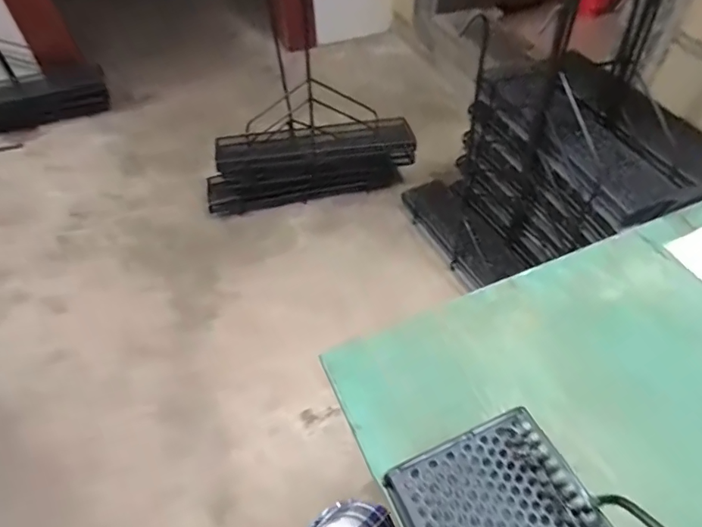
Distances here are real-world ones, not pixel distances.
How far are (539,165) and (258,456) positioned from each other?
991mm

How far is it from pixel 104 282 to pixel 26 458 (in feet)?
1.73

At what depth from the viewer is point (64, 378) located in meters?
1.30

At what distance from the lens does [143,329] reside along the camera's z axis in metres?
1.38

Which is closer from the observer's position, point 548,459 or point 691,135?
point 548,459

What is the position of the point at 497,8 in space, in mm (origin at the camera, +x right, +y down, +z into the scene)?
(670, -1164, 2203)

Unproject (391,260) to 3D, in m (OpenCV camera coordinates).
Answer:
(0.130, -0.008, 1.511)

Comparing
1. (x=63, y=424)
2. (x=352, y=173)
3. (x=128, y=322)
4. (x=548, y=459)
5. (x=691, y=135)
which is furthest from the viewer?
(x=352, y=173)

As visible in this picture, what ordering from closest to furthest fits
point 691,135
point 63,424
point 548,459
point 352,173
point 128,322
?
point 548,459 → point 691,135 → point 63,424 → point 128,322 → point 352,173

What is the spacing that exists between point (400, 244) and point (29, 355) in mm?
1190

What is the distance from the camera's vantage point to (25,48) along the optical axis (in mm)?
2024

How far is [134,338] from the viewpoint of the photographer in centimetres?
138.3

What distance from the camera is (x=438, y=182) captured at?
1.61 metres

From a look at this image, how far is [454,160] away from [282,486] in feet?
3.73

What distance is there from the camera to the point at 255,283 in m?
1.42

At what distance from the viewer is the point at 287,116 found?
5.127ft

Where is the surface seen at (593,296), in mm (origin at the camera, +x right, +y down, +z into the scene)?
(298, 40, 577)

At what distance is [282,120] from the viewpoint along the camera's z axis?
5.149 feet

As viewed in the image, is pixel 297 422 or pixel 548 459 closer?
pixel 548 459

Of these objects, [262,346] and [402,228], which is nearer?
[262,346]

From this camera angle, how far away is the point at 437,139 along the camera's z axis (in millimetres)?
1587

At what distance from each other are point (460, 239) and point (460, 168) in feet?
0.86

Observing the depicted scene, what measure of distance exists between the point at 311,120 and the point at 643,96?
95.9 centimetres
